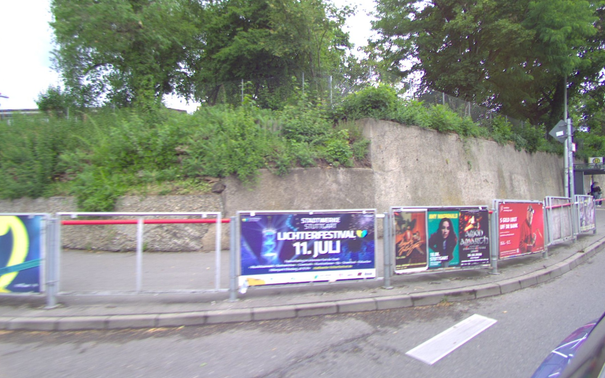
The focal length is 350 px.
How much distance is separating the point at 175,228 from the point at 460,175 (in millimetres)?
10599

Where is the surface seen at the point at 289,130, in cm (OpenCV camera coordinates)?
(-36, -152, 932)

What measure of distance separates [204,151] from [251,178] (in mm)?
1502

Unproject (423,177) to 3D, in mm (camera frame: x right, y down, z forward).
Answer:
(3952, -381, 11493)

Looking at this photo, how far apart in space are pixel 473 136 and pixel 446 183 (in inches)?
138

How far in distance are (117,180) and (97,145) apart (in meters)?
2.73

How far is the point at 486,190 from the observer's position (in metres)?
14.8

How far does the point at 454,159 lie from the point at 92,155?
39.3 feet

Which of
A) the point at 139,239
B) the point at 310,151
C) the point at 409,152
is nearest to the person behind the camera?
the point at 139,239

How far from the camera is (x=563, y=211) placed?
7.82 metres

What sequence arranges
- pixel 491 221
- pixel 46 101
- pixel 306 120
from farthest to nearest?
pixel 46 101 → pixel 306 120 → pixel 491 221

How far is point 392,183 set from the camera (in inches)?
403

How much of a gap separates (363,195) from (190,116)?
5.04m

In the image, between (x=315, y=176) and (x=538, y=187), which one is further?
(x=538, y=187)

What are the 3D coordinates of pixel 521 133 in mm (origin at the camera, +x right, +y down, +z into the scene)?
(11652, -2841, 18927)

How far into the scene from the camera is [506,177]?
16590 millimetres

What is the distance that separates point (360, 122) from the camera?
10.4m

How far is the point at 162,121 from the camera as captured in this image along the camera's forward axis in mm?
10935

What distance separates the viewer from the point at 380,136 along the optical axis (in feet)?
33.3

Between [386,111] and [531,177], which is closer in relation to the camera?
[386,111]

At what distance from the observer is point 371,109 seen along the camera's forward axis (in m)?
10.5

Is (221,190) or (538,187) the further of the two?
(538,187)

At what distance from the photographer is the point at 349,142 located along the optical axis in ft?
30.3
